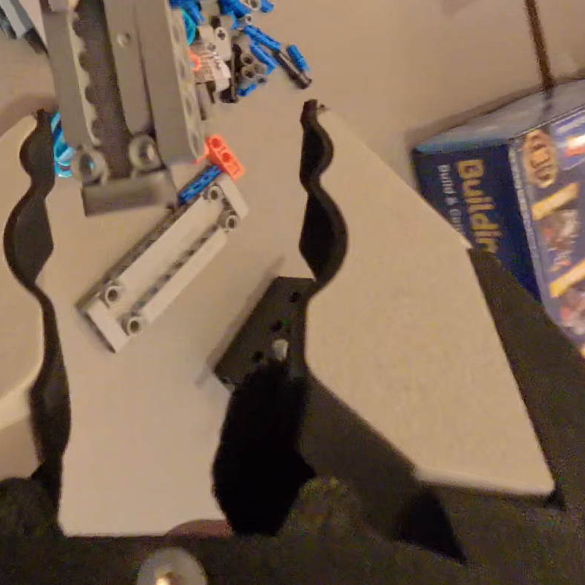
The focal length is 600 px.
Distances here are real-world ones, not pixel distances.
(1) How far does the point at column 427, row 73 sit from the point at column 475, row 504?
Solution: 35.3 centimetres.
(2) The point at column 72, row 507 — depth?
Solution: 22.9 centimetres.
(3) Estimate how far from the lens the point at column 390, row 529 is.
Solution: 7.7 centimetres.
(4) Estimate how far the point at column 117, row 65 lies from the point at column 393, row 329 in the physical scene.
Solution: 8.1 centimetres.
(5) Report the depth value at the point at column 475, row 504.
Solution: 7.0 centimetres.
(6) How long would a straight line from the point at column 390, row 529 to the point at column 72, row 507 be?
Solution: 18.5 centimetres.
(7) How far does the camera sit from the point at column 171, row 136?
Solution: 12.1 centimetres.
